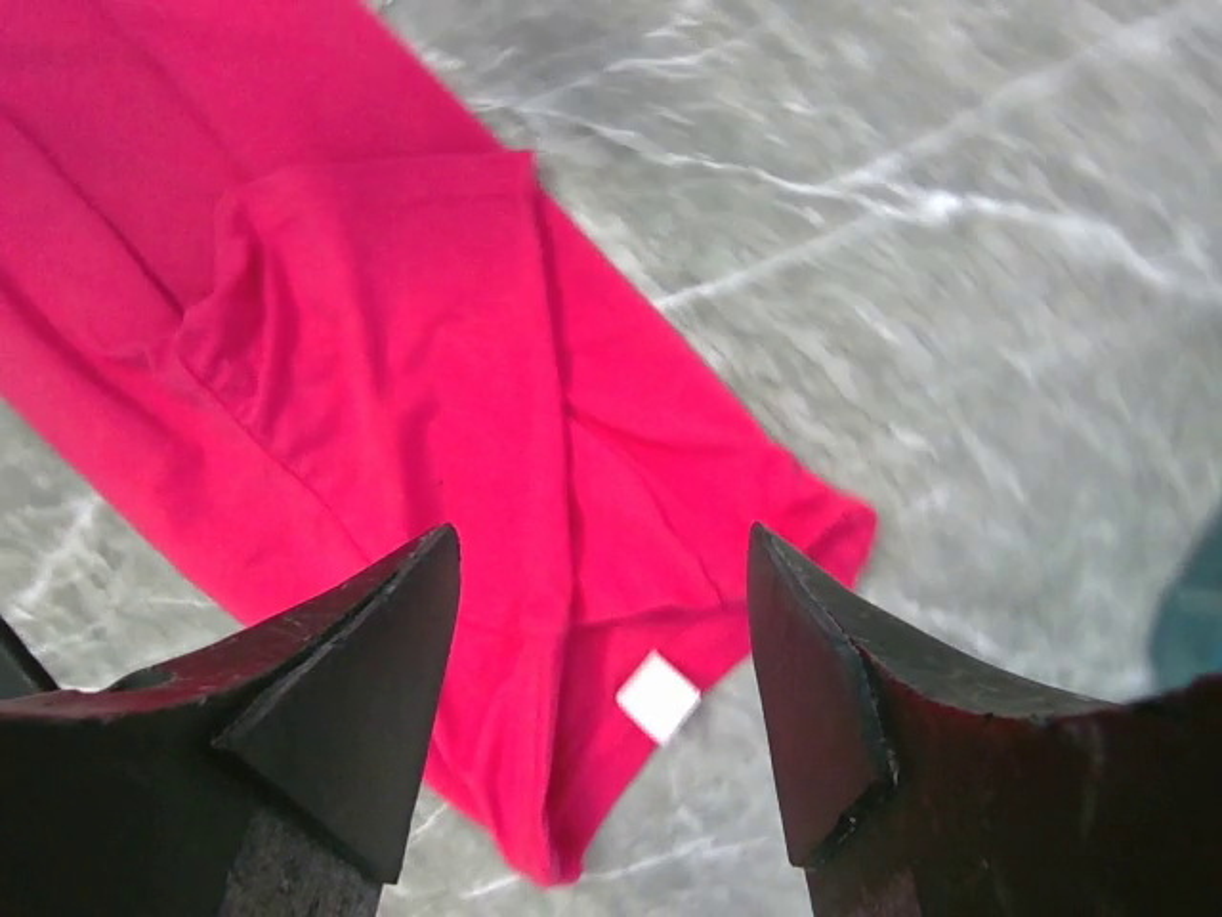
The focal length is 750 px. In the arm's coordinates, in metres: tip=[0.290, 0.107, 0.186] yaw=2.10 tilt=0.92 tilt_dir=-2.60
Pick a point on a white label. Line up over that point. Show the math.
White label: pixel (659, 698)
Spot straight below the gripper: (622, 517)
Gap right in the image: about 0.016 m
Gap up in the image: about -0.074 m
Image right, in the arm's axes = (cos(yaw), sin(yaw)) = (cos(2.10), sin(2.10)) = (-0.505, 0.863)
Image up, in the arm's axes = (-sin(yaw), cos(yaw)) = (-0.863, -0.505)
Move = gap right * image right + gap up * image up = 0.016 * (-0.505, 0.863) + (-0.074) * (-0.863, -0.505) = (0.056, 0.051) m
Goal = tip + move = (0.290, 0.107) + (0.056, 0.051) = (0.346, 0.158) m
Length of the move = sqrt(0.056^2 + 0.051^2) = 0.076 m
Lined up to begin with (within 0.02 m)? 0.076 >= 0.02, so no
